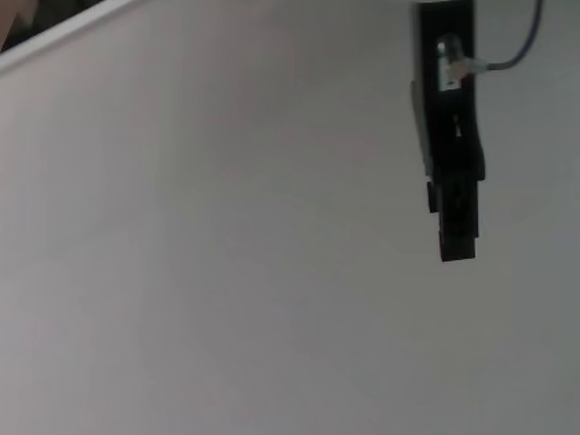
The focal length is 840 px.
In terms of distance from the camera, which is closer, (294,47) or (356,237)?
(356,237)

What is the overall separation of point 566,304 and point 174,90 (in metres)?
0.436

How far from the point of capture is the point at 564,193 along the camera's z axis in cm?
49.1

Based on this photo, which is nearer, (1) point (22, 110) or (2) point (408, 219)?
(2) point (408, 219)

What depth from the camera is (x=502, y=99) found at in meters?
0.563

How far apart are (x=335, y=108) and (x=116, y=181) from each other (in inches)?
8.07

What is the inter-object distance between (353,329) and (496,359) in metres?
0.090

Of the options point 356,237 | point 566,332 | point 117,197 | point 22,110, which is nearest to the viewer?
point 566,332

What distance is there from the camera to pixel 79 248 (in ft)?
2.235

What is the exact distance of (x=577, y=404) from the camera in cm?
41.1

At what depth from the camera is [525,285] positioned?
0.464 m

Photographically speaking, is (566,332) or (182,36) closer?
(566,332)

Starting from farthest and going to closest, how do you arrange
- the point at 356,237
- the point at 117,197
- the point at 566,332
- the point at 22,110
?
1. the point at 22,110
2. the point at 117,197
3. the point at 356,237
4. the point at 566,332

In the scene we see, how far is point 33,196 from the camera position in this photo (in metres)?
0.763

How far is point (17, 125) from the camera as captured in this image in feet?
2.825

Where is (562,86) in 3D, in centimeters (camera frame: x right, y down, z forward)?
(17.5, -8.5, 54.4)

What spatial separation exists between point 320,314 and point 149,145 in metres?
0.279

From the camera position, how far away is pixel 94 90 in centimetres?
83.4

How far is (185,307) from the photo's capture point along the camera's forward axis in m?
0.580

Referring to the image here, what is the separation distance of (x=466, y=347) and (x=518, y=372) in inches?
1.29

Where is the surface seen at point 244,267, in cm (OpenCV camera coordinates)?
(-3.1, 3.5, 57.7)

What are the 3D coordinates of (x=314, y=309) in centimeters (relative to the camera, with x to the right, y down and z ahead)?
(1.6, 5.7, 52.5)

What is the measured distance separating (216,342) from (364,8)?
0.320 meters
